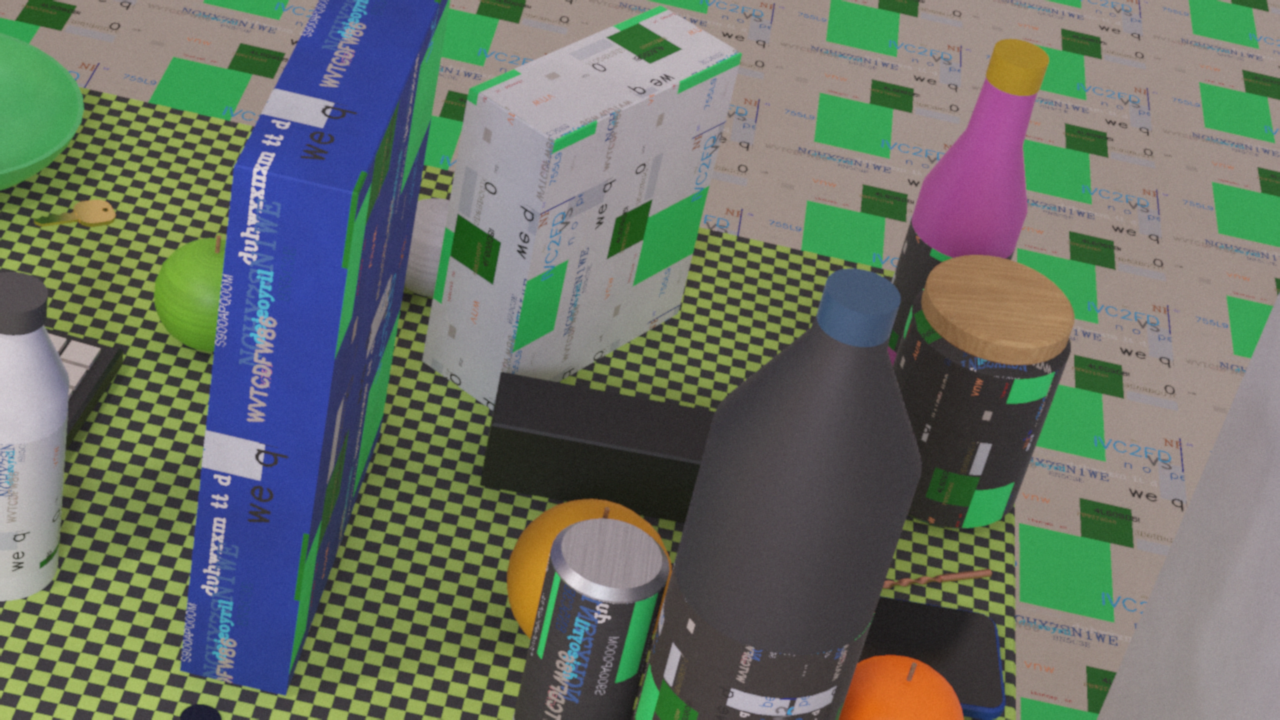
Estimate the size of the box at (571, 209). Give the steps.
Physical span ≈ 19.8 cm
Opposite edges: (530, 376), (617, 24)
Apparent span = sqrt((617 - 530)^2 + (376 - 24)^2) = 363 px
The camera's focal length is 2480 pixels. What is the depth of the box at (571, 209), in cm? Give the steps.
Distance = focal length * physical span / apparent span = 2480 * 19.8 / 363 = 135.3 cm
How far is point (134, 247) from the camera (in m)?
1.422
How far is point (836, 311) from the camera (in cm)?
96.2
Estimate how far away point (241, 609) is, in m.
1.139
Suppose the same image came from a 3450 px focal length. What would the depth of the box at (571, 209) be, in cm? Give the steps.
Distance = focal length * physical span / apparent span = 3450 * 19.8 / 363 = 188.2 cm
